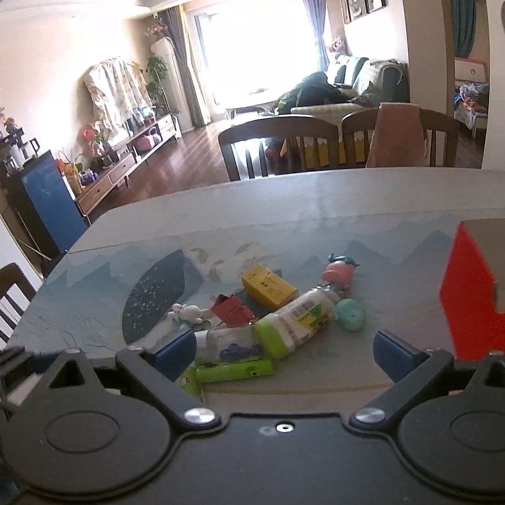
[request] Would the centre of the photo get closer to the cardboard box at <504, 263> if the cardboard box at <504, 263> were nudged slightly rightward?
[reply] no
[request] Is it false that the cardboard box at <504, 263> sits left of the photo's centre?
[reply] yes
